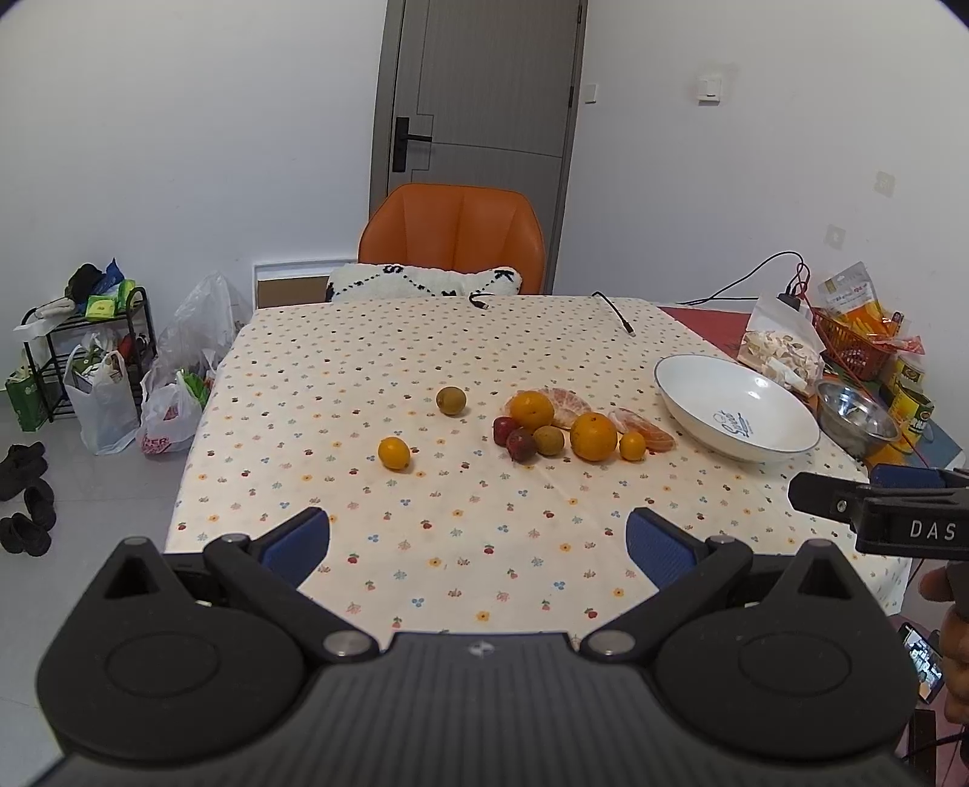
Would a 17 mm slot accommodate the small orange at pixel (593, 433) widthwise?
no
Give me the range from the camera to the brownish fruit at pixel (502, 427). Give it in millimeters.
388 mm
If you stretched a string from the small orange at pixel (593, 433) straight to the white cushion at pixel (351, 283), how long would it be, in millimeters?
840 mm
